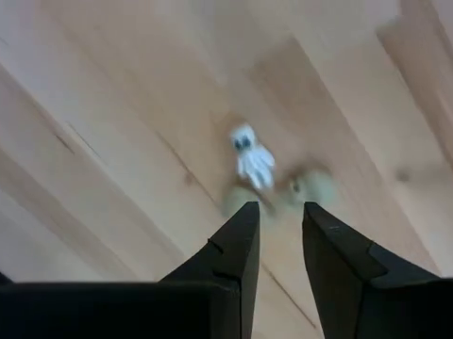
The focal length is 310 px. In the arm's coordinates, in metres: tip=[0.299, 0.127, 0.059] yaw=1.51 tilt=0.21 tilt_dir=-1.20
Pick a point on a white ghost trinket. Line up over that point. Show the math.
White ghost trinket: at (252, 161)
Where the gripper would land: (301, 152)
Offset right in the picture ≈ -0.023 m
Offset up in the picture ≈ -0.001 m
Picture right, in the arm's axes = (cos(yaw), sin(yaw)) = (cos(1.51), sin(1.51)) = (0.061, 0.998)
Picture up, in the arm's axes = (-sin(yaw), cos(yaw)) = (-0.998, 0.061)
Move = offset right · picture right + offset up · picture up = -0.023 · (0.061, 0.998) + (-0.001) · (-0.998, 0.061) = (0.000, -0.023) m
Goal = tip + move = (0.299, 0.127) + (0.000, -0.023) = (0.299, 0.104) m
Length of the move = √(0.000² + (-0.023)²) = 0.023 m
Already lined up (within 0.02 m)? 0.023 ≥ 0.02, so no
